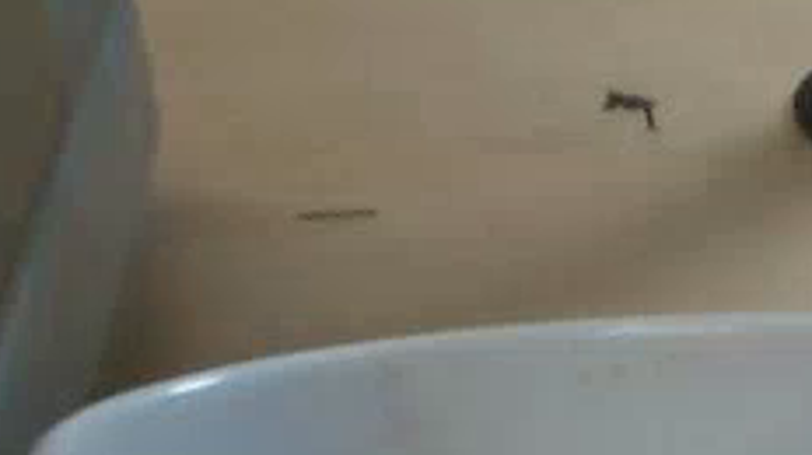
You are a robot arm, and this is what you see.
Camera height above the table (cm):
22.8
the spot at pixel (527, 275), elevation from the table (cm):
0.0
